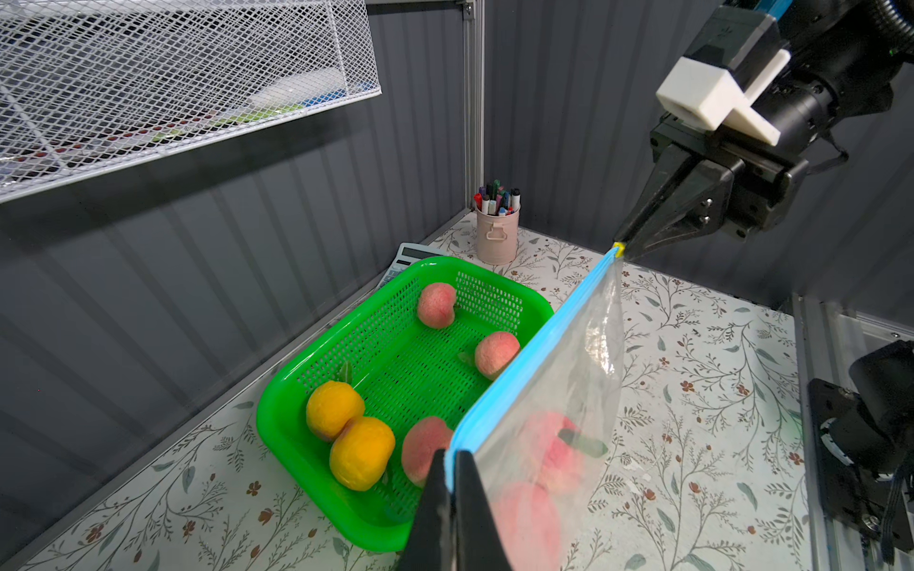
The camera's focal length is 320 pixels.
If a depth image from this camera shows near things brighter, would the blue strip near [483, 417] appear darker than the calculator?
no
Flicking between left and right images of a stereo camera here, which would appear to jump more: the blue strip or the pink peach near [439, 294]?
the blue strip
